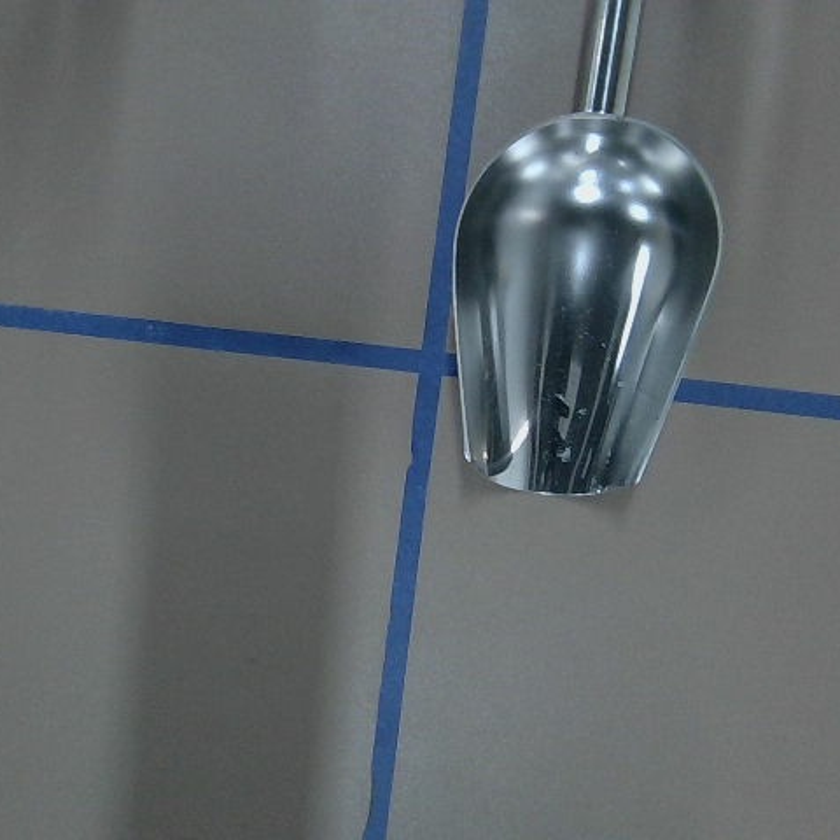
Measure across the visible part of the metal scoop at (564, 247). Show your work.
True span ≈ 9.9 cm
Opposite edges: (454, 247), (720, 247)
Apparent span = 720 - 454 = 266 px
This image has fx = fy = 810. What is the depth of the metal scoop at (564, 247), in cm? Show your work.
Distance from the camera = focal length * true span / apparent span = 810 * 9.9 / 266 = 30.1 cm
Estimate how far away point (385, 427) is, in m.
0.347
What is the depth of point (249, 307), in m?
0.350
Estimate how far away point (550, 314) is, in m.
0.308
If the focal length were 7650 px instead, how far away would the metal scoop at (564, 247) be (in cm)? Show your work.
Distance from the camera = focal length * true span / apparent span = 7650 * 9.9 / 266 = 284.7 cm
